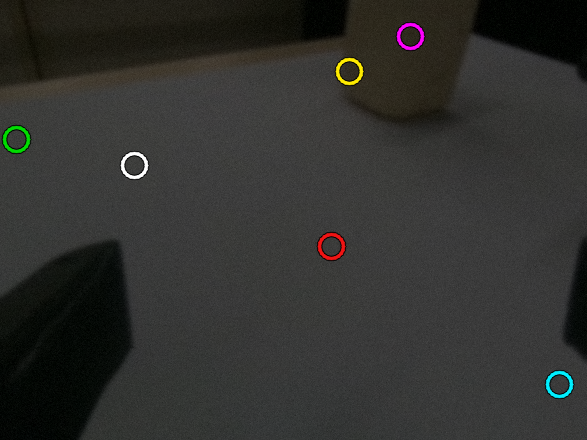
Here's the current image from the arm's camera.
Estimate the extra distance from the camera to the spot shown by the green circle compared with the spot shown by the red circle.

71 millimeters

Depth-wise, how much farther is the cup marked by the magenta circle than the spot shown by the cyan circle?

160 millimeters

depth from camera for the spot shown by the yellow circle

406 millimeters

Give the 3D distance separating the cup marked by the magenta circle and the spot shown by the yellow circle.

67 millimeters

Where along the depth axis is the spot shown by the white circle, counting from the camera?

308 millimeters

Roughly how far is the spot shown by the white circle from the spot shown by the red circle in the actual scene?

143 millimeters

